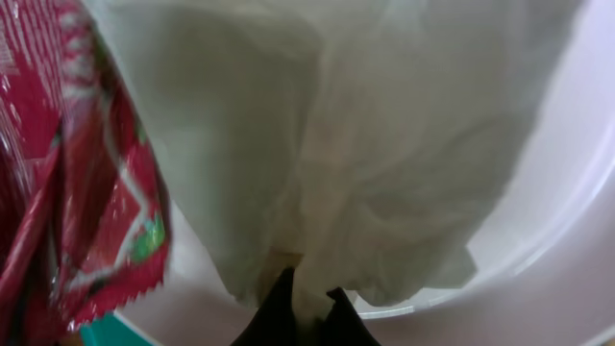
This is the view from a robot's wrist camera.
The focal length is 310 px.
<question>How far is the spot at pixel (415, 62) from where the picture was taken? Tell me briefly.</question>
<answer>It's about 3.4 inches away.</answer>
<question>How far away from the viewer does the spot at pixel (537, 251) sit? Tell me briefly.</question>
<answer>That's 3.6 inches.</answer>
<question>How far does the spot at pixel (208, 240) lie from the point of view of this shot? Tell me briefly.</question>
<answer>It's 4.3 inches away.</answer>
<question>Tell me how far into the scene the spot at pixel (212, 22) sits, measured from the camera. Tell me briefly.</question>
<answer>The spot at pixel (212, 22) sits about 3.5 inches away.</answer>
<question>What's the straight distance from the spot at pixel (528, 146) over to the spot at pixel (212, 22)? Tell me briefly.</question>
<answer>Straight line: 3.8 inches.</answer>
